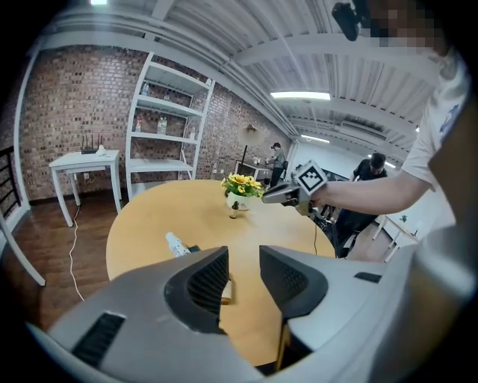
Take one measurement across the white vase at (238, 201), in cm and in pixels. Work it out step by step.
Actual span: about 12.5 cm
Edges: (226, 198), (249, 205)
Span in the image = sqrt((249 - 226)^2 + (205 - 198)^2) = 24 px
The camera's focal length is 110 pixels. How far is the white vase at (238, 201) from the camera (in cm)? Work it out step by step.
Depth = focal length * actual span / span in the image = 110 * 12.5 / 24 = 57.3 cm
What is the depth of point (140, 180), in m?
1.630
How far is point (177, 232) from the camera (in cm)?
33.6
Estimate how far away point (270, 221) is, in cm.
55.1
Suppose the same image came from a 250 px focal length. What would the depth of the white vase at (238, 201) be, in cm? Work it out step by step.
Depth = focal length * actual span / span in the image = 250 * 12.5 / 24 = 130.2 cm
